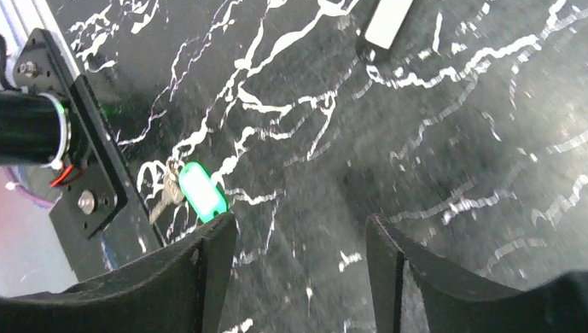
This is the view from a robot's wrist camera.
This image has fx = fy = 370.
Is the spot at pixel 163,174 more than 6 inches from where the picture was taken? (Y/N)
Y
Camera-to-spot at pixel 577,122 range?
5.8 inches
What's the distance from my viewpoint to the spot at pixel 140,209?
12.1 inches
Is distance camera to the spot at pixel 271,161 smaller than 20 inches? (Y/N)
Y
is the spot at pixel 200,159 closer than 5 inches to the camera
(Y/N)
N
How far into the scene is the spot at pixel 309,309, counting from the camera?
8.7 inches
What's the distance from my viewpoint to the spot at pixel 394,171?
7.5 inches
